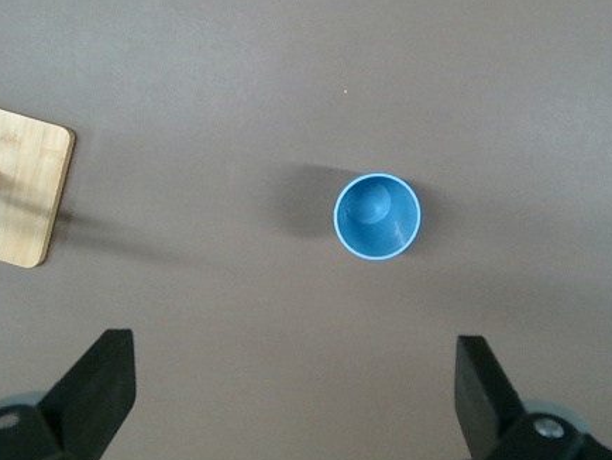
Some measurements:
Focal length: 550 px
finger-to-light-blue cup at [377, 209] gap (millimeters):
434
